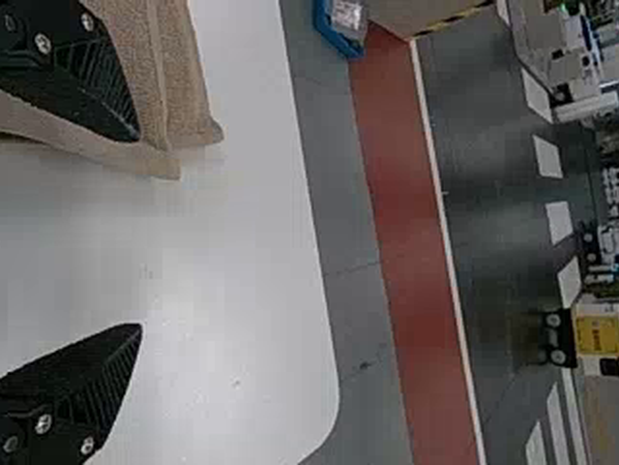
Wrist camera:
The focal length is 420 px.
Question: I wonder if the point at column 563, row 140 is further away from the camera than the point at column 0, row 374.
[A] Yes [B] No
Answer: [A]

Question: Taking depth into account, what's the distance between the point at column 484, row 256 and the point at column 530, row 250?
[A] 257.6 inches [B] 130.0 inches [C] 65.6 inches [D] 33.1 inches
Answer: [C]

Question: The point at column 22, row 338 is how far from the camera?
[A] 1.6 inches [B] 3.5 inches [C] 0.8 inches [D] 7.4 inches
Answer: [D]

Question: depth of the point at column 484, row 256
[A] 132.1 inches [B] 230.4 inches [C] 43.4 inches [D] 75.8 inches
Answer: [A]

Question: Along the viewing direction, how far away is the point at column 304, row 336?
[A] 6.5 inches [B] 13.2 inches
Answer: [B]

